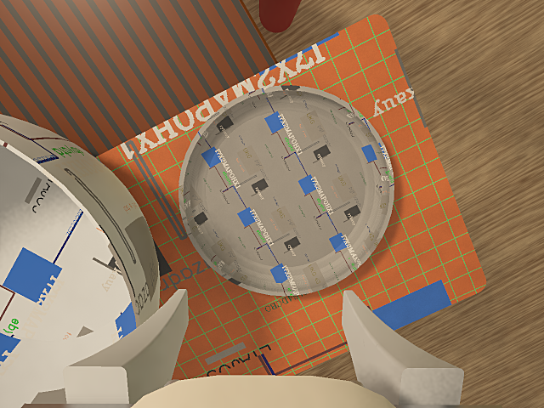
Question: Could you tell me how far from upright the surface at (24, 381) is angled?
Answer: 24 degrees.

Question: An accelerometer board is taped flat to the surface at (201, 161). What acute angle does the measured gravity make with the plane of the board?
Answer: 58 degrees.

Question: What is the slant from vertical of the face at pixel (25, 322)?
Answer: 90 degrees.

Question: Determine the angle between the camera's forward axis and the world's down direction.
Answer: 14 degrees.

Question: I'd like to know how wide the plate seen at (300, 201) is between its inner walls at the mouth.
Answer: 16 cm.

